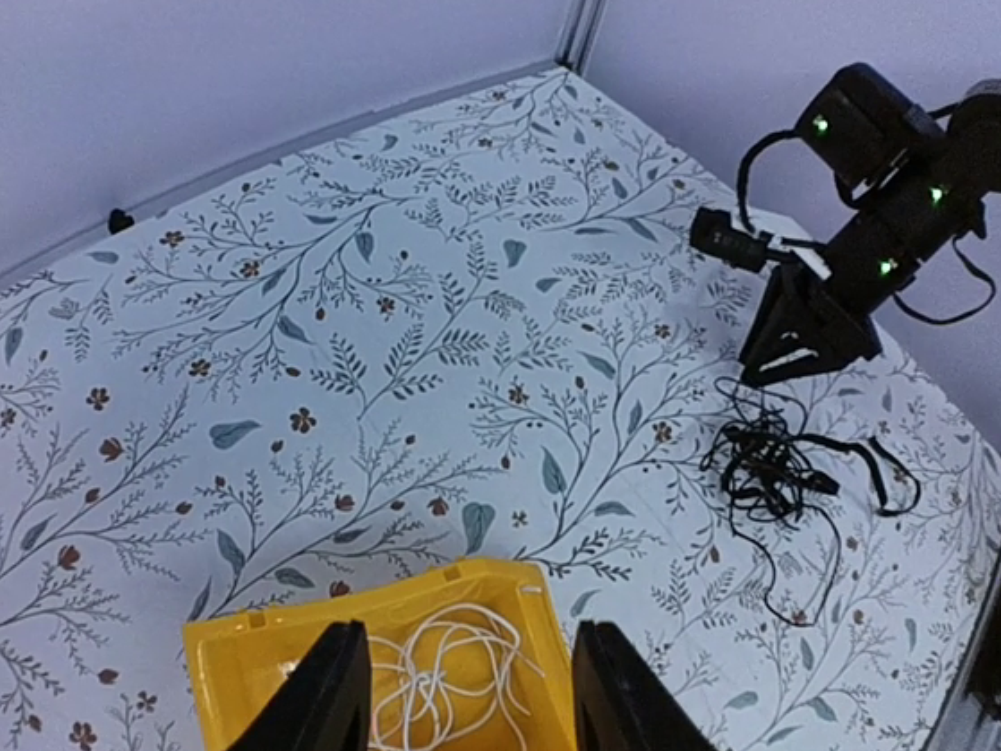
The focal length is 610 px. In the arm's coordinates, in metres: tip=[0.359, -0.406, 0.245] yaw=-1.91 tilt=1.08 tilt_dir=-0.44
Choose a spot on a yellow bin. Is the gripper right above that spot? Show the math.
Yellow bin: pixel (244, 653)
Going straight down, the gripper lands at: (390, 698)
Error right in the picture ≈ -0.070 m
Error up in the picture ≈ 0.012 m
Picture right, in the arm's axes = (cos(yaw), sin(yaw)) = (cos(-1.91), sin(-1.91)) = (-0.333, -0.943)
Picture up, in the arm's axes = (-sin(yaw), cos(yaw)) = (0.943, -0.333)
Move = error right * picture right + error up * picture up = -0.070 * (-0.333, -0.943) + 0.012 * (0.943, -0.333) = (0.035, 0.062) m
Goal = tip + move = (0.359, -0.406) + (0.035, 0.062) = (0.394, -0.344) m
Distance to move = sqrt(0.035^2 + 0.062^2) = 0.071 m
Lined up (within 0.02 m)? 0.071 >= 0.02, so no
